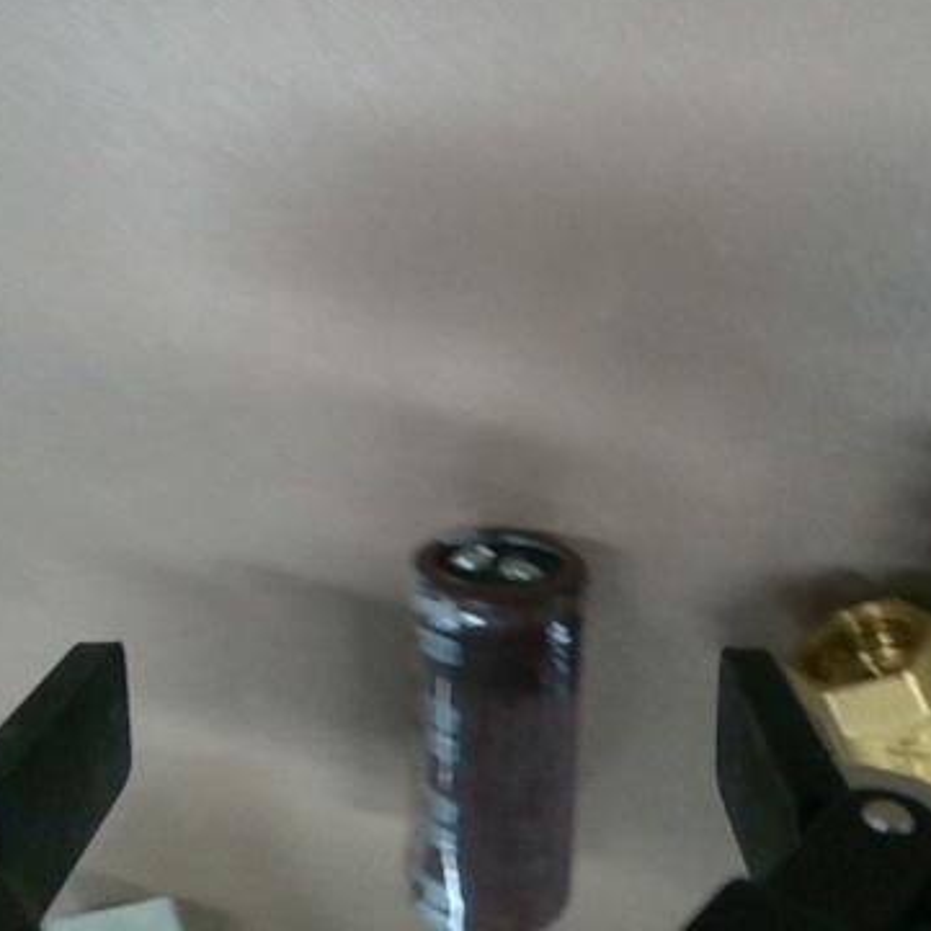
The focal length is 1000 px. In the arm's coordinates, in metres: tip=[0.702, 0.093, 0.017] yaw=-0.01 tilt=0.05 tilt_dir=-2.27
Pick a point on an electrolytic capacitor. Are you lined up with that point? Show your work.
Electrolytic capacitor: at (496, 594)
Spot straight below the gripper: (422, 701)
Error right in the picture ≈ 0.013 m
Error up in the picture ≈ 0.020 m
Picture right, in the arm's axes = (cos(yaw), sin(yaw)) = (cos(-0.01), sin(-0.01)) = (1.000, -0.010)
Picture up, in the arm's axes = (-sin(yaw), cos(yaw)) = (0.010, 1.000)
Move = error right · picture right + error up · picture up = 0.013 · (1.000, -0.010) + 0.020 · (0.010, 1.000) = (0.013, 0.020) m
New position = tip + move = (0.702, 0.093) + (0.013, 0.020) = (0.715, 0.113) m
Length of the move = √(0.013² + 0.020²) = 0.024 m
Lined up (within 0.02 m)? 0.024 ≥ 0.02, so no
